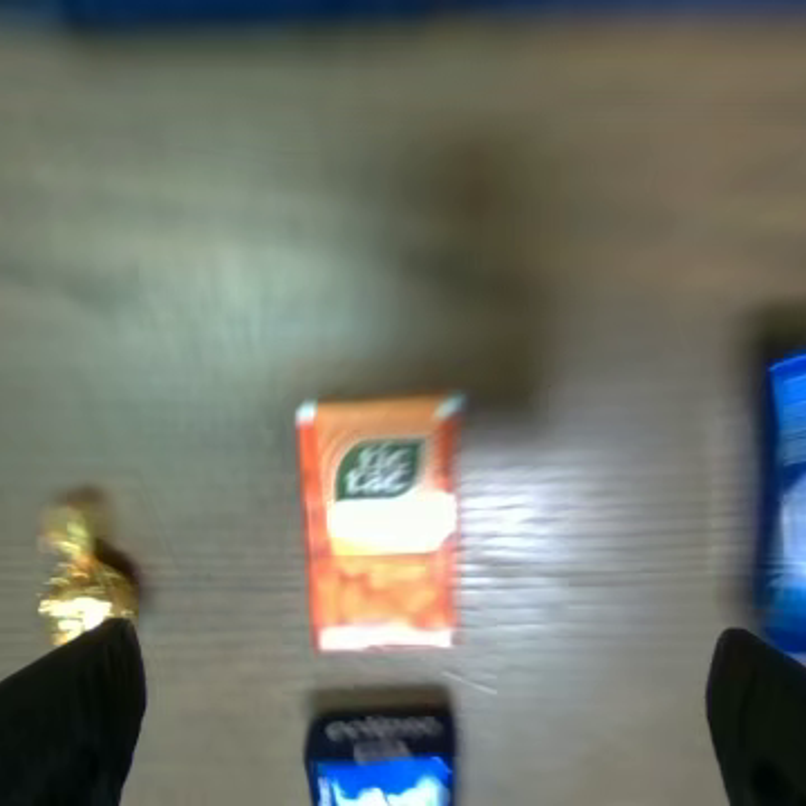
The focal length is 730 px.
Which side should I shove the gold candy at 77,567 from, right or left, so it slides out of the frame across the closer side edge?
right

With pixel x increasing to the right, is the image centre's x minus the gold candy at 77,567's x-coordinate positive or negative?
positive

